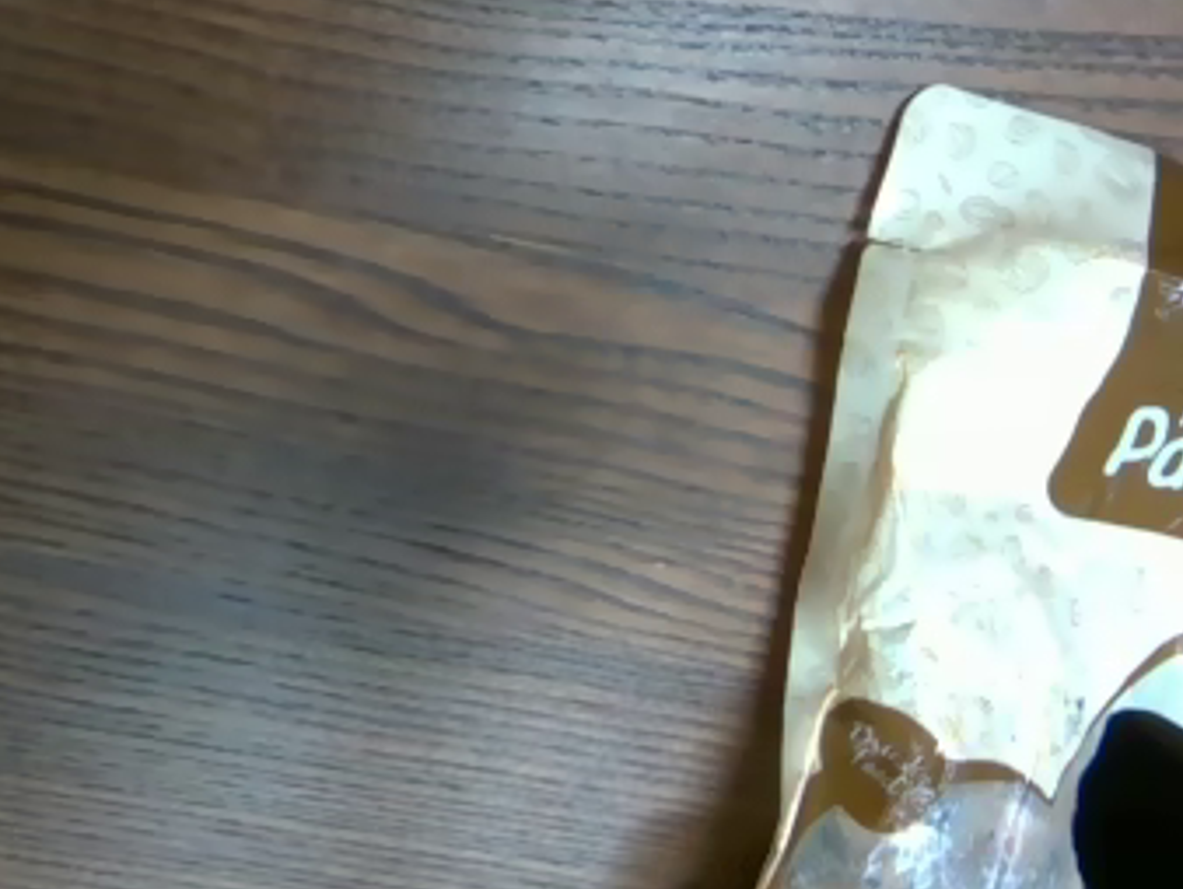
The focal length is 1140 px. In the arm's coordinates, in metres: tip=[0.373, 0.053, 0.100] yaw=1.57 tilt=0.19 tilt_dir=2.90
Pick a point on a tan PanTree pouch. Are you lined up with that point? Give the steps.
Tan PanTree pouch: pixel (1142, 607)
Spot straight below the gripper: (459, 395)
Error right in the image ≈ 0.121 m
Error up in the image ≈ -0.035 m
Image right, in the arm's axes = (cos(yaw), sin(yaw)) = (cos(1.57), sin(1.57)) = (0.001, 1.000)
Image up, in the arm's axes = (-sin(yaw), cos(yaw)) = (-1.000, 0.001)
Move = error right · image right + error up · image up = 0.121 · (0.001, 1.000) + (-0.035) · (-1.000, 0.001) = (0.035, 0.121) m
New position = tip + move = (0.373, 0.053) + (0.035, 0.121) = (0.408, 0.174) m
Length of the move = √(0.035² + 0.121²) = 0.126 m
Lined up (within 0.02 m)? 0.126 ≥ 0.02, so no
